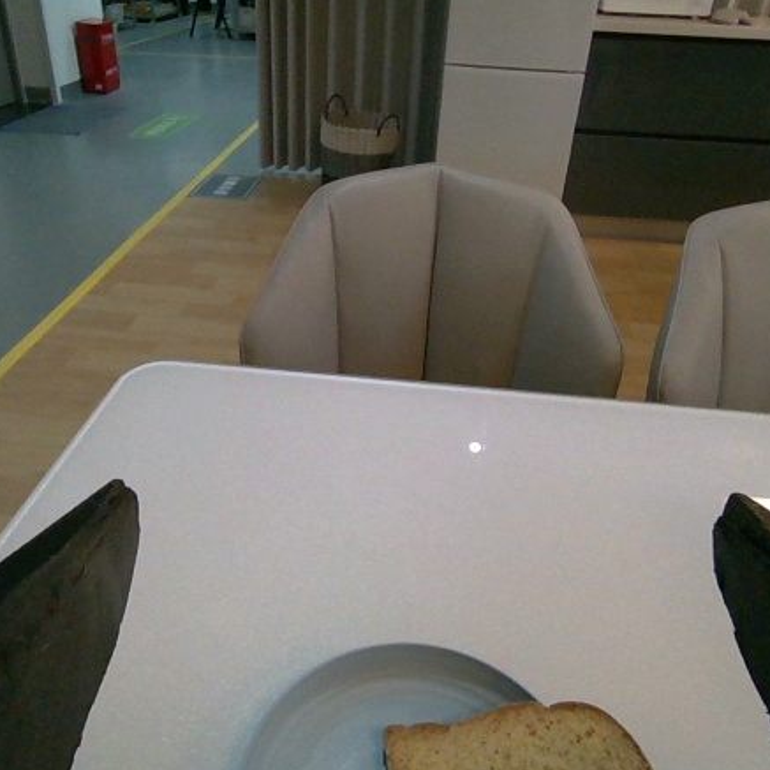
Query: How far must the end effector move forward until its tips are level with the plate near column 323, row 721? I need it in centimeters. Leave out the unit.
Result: 19.1
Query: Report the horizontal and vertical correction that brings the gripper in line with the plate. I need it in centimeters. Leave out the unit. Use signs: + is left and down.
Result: [+3.1, +34.8]
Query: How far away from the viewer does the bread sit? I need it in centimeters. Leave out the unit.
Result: 39.7
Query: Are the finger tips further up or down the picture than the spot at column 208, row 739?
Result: up
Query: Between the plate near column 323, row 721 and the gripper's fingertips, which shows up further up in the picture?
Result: the gripper's fingertips
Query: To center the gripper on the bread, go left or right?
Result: right
